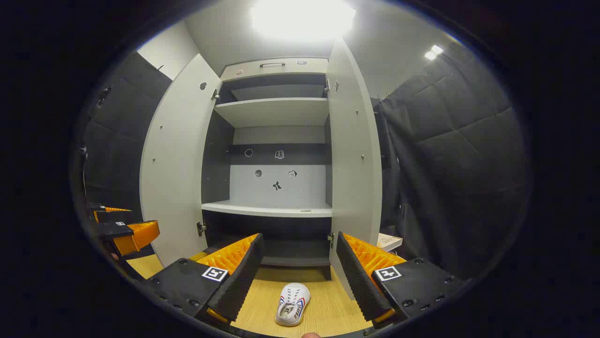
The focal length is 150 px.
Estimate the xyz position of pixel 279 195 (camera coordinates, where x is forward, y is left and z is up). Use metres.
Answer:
(0.701, 0.106, -0.120)

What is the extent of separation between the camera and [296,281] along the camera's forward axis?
409 millimetres

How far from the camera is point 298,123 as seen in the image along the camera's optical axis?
0.712 meters

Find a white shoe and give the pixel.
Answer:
[292, 304]

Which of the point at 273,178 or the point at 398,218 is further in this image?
the point at 398,218

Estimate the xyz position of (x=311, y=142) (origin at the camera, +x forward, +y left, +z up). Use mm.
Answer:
(728, -50, 170)

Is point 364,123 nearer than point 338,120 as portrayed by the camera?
Yes

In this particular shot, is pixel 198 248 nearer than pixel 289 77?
Yes

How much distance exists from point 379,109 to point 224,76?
123.2cm

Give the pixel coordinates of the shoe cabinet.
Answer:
(273, 113)

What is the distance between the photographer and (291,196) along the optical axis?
703 mm

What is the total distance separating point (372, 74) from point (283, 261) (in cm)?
180.6

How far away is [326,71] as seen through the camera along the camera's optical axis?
1.584 feet

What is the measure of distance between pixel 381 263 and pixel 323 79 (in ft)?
2.283

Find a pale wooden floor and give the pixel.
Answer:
(324, 310)

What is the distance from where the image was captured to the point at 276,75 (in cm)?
49.6

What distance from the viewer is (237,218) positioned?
641mm

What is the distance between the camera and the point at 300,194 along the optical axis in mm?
706

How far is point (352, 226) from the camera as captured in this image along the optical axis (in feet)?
0.837

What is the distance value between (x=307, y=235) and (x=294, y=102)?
65.0 centimetres
